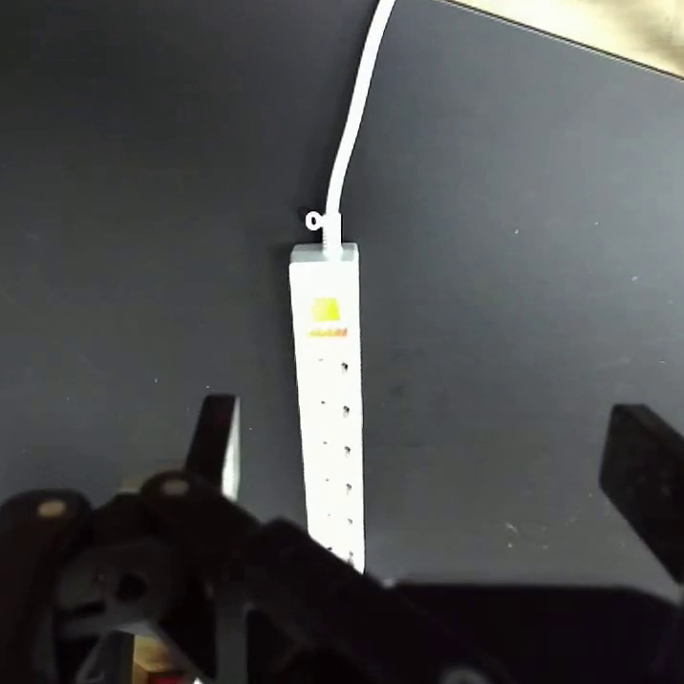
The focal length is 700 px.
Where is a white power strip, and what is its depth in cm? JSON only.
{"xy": [322, 273], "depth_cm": 50.4}
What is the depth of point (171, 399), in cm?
62.2
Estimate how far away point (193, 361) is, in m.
0.599
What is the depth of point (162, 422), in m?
0.637
